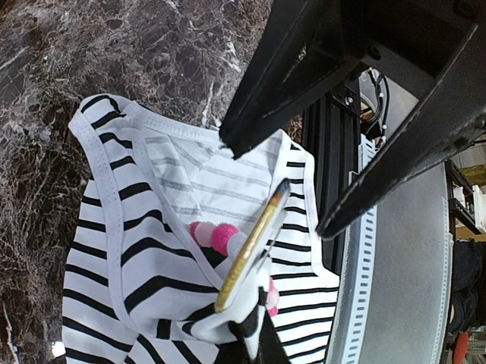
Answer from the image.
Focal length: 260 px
[request] Need to know: does aligning with the garment at x=107, y=310 require a leftward move of the jaws?
[reply] Yes.
[request] Work out how far the garment at x=107, y=310 is from the camera's viewpoint. Answer in centimetres.
[reply] Approximately 14.5 centimetres.
[request] In the wrist camera image, does the gripper need to move up or down to point straight at the garment at x=107, y=310?
[reply] Down.
